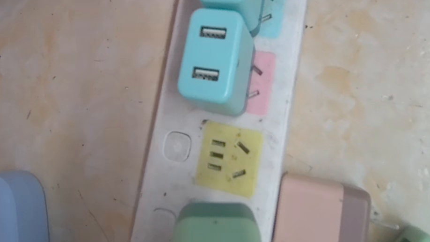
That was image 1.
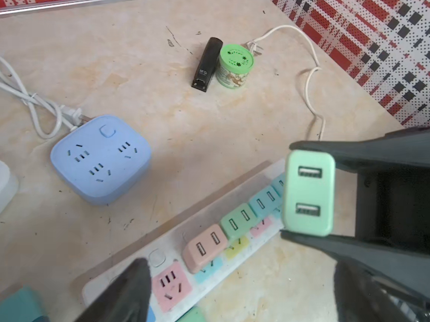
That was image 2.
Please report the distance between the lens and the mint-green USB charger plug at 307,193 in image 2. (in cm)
About 13.1 cm
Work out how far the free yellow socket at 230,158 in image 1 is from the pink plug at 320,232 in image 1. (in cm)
About 5.8 cm
